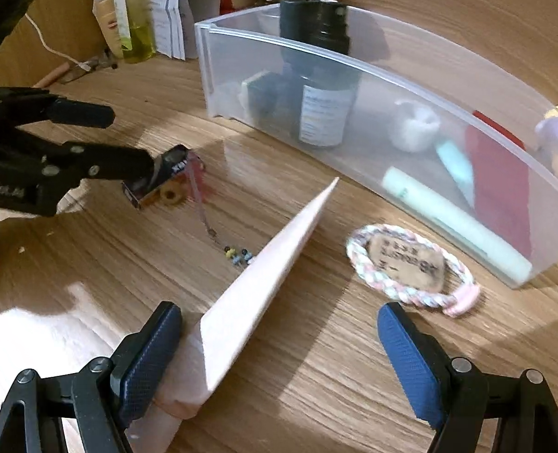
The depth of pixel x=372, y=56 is 23.5cm.
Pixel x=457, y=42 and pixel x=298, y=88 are 26.3cm apart.
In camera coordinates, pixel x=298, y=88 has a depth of 14.3cm.
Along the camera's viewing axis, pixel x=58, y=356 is 9.9cm out.
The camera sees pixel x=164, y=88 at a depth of 24.2cm.
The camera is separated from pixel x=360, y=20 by 21.3cm.
